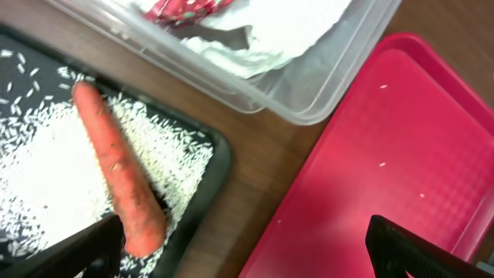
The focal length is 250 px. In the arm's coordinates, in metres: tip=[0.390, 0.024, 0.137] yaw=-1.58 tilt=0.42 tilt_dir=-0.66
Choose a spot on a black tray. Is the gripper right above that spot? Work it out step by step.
Black tray: pixel (217, 172)
Going straight down, the gripper lands at: (205, 156)
Gap right in the picture ≈ 0.011 m
Gap up in the picture ≈ -0.016 m
Picture right, in the arm's axes = (cos(yaw), sin(yaw)) = (cos(-1.58), sin(-1.58)) = (-0.009, -1.000)
Picture up, in the arm's axes = (-sin(yaw), cos(yaw)) = (1.000, -0.009)
Move = gap right · picture right + gap up · picture up = 0.011 · (-0.009, -1.000) + (-0.016) · (1.000, -0.009) = (-0.016, -0.011) m
New position = tip + move = (0.390, 0.024) + (-0.016, -0.011) = (0.374, 0.013) m
Distance to move = √((-0.016)² + (-0.011)²) = 0.019 m
Lined up (within 0.02 m)? 0.019 < 0.02, so yes
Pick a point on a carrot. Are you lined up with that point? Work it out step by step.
Carrot: pixel (136, 205)
Going straight down, the gripper lands at: (205, 156)
Gap right in the picture ≈ -0.057 m
Gap up in the picture ≈ -0.030 m
Picture right, in the arm's axes = (cos(yaw), sin(yaw)) = (cos(-1.58), sin(-1.58)) = (-0.009, -1.000)
Picture up, in the arm's axes = (-sin(yaw), cos(yaw)) = (1.000, -0.009)
Move = gap right · picture right + gap up · picture up = -0.057 · (-0.009, -1.000) + (-0.030) · (1.000, -0.009) = (-0.029, 0.057) m
New position = tip + move = (0.390, 0.024) + (-0.029, 0.057) = (0.361, 0.081) m
Distance to move = √((-0.029)² + 0.057²) = 0.064 m
Lined up (within 0.02 m)? 0.064 ≥ 0.02, so no
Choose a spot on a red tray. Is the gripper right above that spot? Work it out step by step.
Red tray: pixel (398, 165)
Going straight down, the gripper lands at: (205, 156)
Gap right in the picture ≈ 0.230 m
Gap up in the picture ≈ -0.021 m
Picture right, in the arm's axes = (cos(yaw), sin(yaw)) = (cos(-1.58), sin(-1.58)) = (-0.009, -1.000)
Picture up, in the arm's axes = (-sin(yaw), cos(yaw)) = (1.000, -0.009)
Move = gap right · picture right + gap up · picture up = 0.230 · (-0.009, -1.000) + (-0.021) · (1.000, -0.009) = (-0.023, -0.230) m
New position = tip + move = (0.390, 0.024) + (-0.023, -0.230) = (0.367, -0.206) m
Distance to move = √((-0.023)² + (-0.230)²) = 0.231 m
Lined up (within 0.02 m)? 0.231 ≥ 0.02, so no
